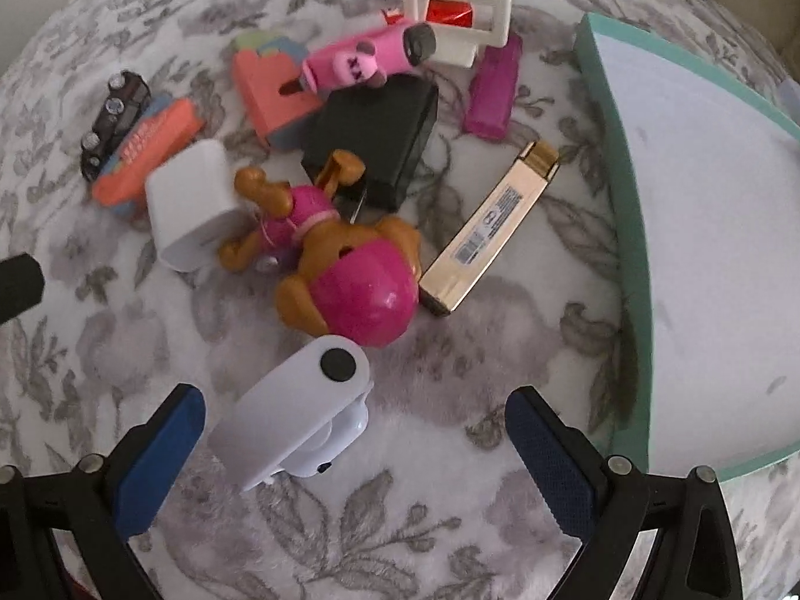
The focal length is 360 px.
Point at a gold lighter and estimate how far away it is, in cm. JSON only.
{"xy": [487, 237], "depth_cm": 11.6}
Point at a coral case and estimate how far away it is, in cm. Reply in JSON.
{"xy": [149, 149], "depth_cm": 15.2}
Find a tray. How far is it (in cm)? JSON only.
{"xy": [634, 243], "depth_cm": 10.4}
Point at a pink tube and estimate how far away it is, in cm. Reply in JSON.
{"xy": [375, 58], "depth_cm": 11.5}
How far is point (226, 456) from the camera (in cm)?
8.7
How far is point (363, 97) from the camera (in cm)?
12.9
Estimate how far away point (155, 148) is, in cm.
15.3
